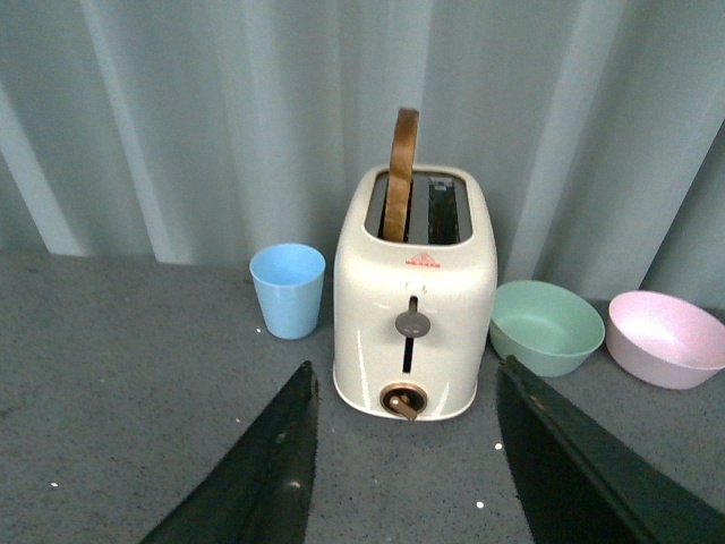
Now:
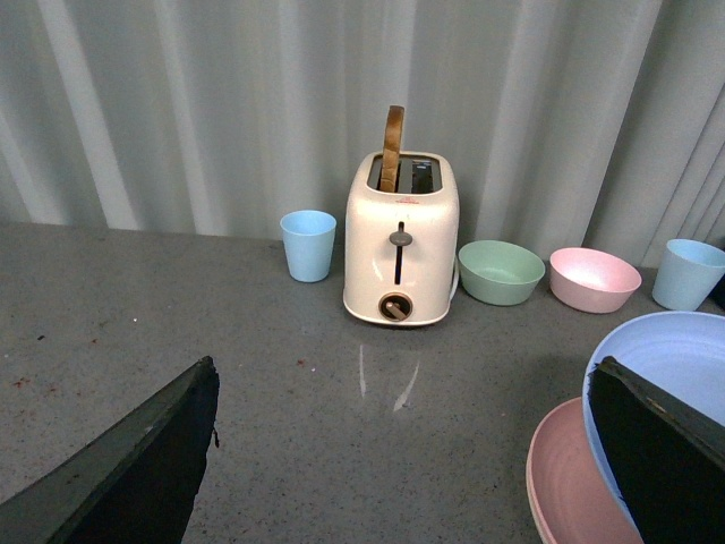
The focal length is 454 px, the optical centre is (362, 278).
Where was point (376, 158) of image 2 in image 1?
[380, 176]
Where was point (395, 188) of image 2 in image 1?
[405, 230]
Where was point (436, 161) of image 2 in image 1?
[462, 182]
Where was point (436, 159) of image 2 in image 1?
[461, 178]
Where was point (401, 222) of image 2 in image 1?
[414, 297]
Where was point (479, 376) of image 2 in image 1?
[522, 507]
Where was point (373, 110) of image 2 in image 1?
[377, 109]
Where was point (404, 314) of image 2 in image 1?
[415, 409]
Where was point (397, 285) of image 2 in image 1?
[406, 373]
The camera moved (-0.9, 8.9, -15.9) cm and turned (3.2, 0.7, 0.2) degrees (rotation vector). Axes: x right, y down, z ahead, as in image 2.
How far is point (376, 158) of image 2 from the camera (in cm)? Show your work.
In image 1: (380, 176)
Lens distortion: small
Corrected for the turn = (380, 176) rotated by (-3.2, -0.7, -0.2) degrees = (374, 202)
Shift in y = 202 - 158 = 44 px
Pixels from centre = 202 - 278 = -76 px
Depth = (focal length * move down - pixels from centre * move ahead) / shift = (454 * 8.9 - (-76) * (-15.9)) / 44 = (4040.6 - 1208.4) / 44 = 2832.2 / 44 = 64.4 cm
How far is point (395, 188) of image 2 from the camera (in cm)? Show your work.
In image 1: (405, 230)
Lens distortion: small
Corrected for the turn = (405, 230) rotated by (-3.2, -0.7, -0.2) degrees = (399, 255)
Shift in y = 255 - 188 = 67 px
Pixels from centre = 255 - 278 = -23 px
Depth = (focal length * move down - pixels from centre * move ahead) / shift = (454 * 8.9 - (-23) * (-15.9)) / 67 = (4040.6 - 365.7) / 67 = 3674.9 / 67 = 54.8 cm
